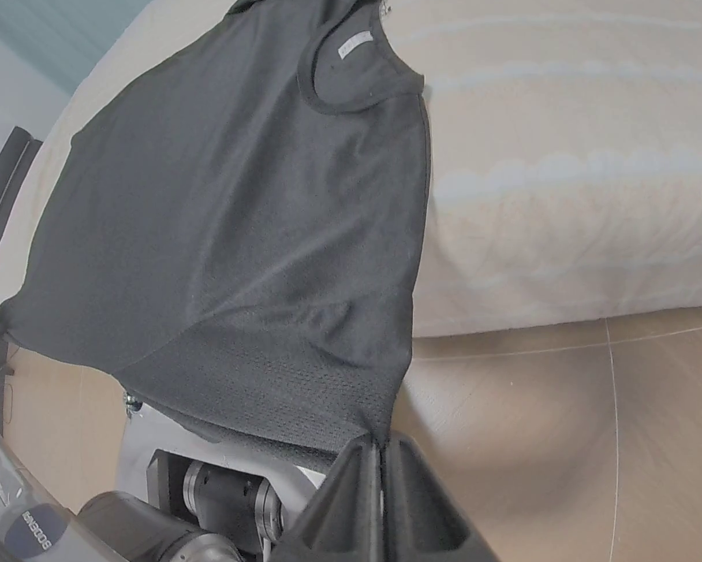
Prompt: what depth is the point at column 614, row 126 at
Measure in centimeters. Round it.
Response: 12

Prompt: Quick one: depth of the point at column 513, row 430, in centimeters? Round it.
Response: 43

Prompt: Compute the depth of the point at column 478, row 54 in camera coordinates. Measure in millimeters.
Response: 167

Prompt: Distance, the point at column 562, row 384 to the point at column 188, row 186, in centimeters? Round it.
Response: 59

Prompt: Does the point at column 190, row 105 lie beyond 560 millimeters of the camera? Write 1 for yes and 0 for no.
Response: 0

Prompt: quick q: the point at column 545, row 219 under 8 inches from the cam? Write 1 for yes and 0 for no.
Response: 1

